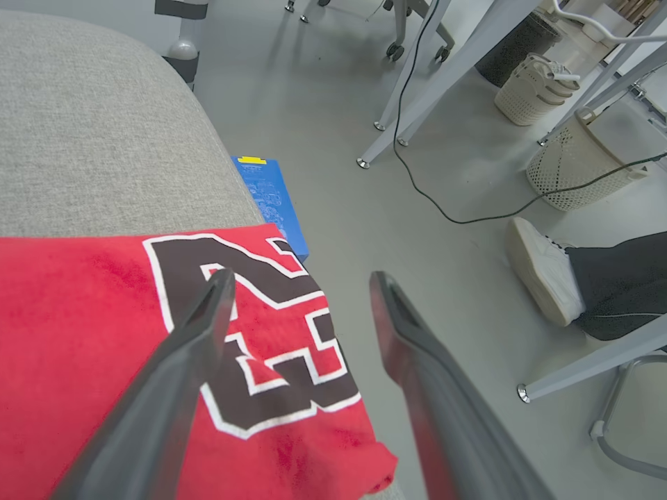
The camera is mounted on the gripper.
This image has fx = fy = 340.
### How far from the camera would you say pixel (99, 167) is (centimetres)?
Close to 19.3cm.

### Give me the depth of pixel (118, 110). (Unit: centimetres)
Depth: 23.0cm.

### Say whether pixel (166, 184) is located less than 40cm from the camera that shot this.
Yep.

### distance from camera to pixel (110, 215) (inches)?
Its depth is about 7.1in.

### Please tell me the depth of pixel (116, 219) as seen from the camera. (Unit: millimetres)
Maybe 180mm.

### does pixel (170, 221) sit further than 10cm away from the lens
Yep.

